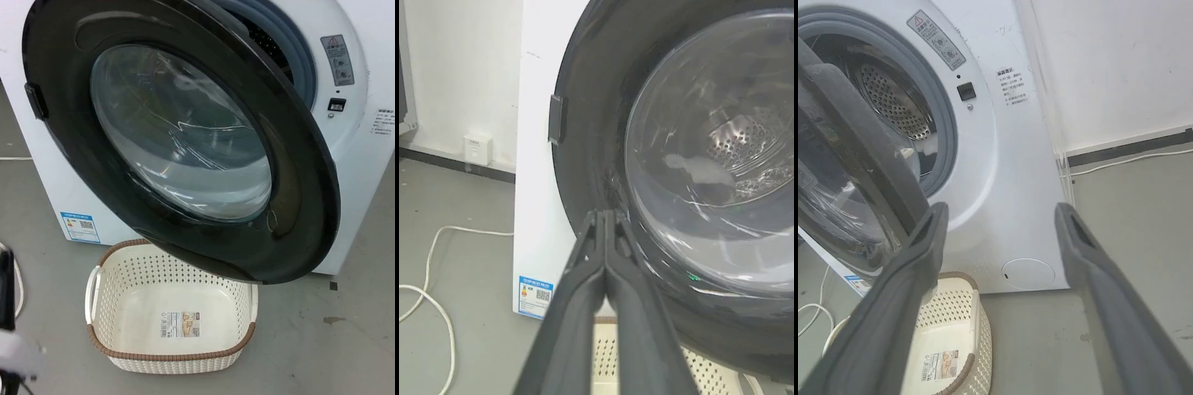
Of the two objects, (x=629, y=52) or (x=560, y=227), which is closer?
(x=629, y=52)

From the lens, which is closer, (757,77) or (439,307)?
(757,77)

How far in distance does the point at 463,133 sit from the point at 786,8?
104.6cm

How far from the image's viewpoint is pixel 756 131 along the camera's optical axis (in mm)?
423

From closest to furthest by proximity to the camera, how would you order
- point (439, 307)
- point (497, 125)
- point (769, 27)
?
point (769, 27), point (439, 307), point (497, 125)

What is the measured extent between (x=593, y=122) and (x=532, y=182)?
149 mm

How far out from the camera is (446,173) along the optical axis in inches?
46.28

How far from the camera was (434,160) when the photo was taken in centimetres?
119.9

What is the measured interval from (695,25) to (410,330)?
2.407 ft

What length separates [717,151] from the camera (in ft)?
1.474

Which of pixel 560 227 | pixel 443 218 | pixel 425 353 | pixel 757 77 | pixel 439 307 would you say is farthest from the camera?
pixel 443 218

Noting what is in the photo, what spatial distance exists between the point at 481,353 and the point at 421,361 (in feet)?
0.354

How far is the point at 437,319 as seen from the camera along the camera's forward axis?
2.154 feet

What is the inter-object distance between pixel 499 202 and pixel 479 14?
0.572 m

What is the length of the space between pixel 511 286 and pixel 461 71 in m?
0.703

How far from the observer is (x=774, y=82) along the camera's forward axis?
0.385 m

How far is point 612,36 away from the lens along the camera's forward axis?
0.352m

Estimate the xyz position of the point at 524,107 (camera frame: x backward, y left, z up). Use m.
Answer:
(-0.433, 0.100, 0.124)

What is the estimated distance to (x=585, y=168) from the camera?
0.431 meters

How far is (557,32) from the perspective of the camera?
1.245ft

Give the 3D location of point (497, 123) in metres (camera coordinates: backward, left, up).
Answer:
(-1.066, 0.337, 0.249)

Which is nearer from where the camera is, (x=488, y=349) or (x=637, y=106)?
(x=637, y=106)

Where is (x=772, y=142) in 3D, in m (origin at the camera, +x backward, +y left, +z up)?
(-0.424, -0.249, 0.077)
